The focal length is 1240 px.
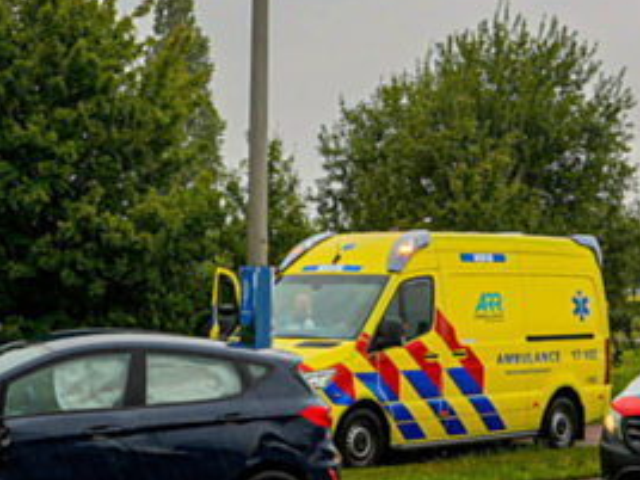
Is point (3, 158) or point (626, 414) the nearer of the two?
point (626, 414)

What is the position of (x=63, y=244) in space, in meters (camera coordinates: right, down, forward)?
(-4.39, 0.10, 21.52)

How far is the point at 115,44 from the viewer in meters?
23.2

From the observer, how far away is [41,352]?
8898mm

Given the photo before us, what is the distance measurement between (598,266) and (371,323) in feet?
14.6

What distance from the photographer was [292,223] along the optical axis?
2658cm

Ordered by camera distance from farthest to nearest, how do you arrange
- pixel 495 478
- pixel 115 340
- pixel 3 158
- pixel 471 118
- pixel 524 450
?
pixel 471 118 → pixel 3 158 → pixel 524 450 → pixel 495 478 → pixel 115 340

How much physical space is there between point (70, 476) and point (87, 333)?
1.44 m

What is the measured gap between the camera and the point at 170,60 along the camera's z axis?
79.4 ft

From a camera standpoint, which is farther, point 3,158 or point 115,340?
point 3,158

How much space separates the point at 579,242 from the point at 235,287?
625 cm

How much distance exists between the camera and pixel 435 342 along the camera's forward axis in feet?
46.0

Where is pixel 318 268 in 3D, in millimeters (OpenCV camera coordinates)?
(-9, 344, 14687)

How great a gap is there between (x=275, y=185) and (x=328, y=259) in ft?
38.9

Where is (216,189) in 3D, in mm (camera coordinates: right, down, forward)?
(-1898, -907, 23023)

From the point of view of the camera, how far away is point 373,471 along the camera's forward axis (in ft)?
41.4

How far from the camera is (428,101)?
1192 inches

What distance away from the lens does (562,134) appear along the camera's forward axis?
104 feet

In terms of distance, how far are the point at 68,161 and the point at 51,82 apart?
1611 mm

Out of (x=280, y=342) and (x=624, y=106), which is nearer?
(x=280, y=342)

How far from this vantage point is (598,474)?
41.7 ft

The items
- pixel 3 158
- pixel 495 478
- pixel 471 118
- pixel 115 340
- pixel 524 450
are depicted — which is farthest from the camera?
pixel 471 118

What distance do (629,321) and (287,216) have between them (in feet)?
29.5
